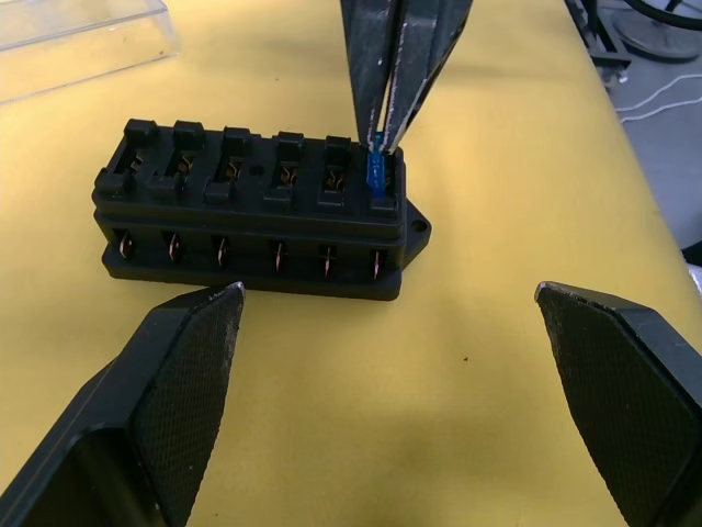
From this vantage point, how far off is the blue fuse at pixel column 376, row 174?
About 11.8 centimetres
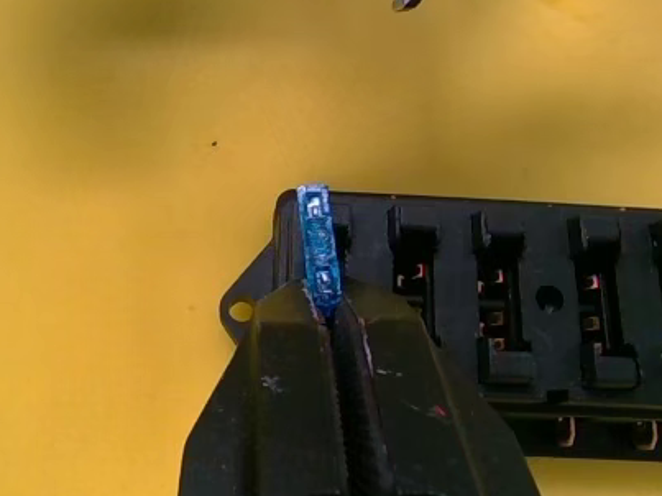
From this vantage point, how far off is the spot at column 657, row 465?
About 13.8 centimetres
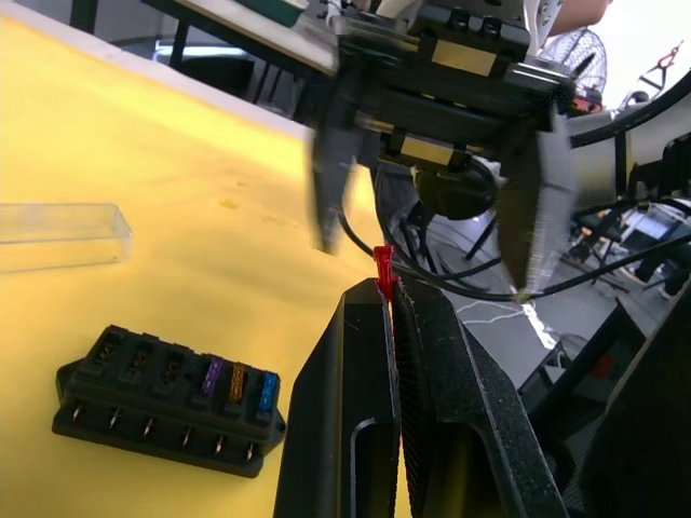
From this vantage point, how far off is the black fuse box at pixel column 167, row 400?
About 18.1 centimetres
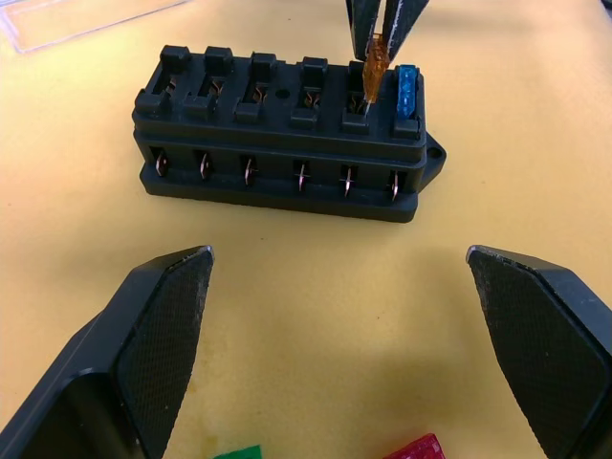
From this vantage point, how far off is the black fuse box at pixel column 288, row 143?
About 11.2 centimetres
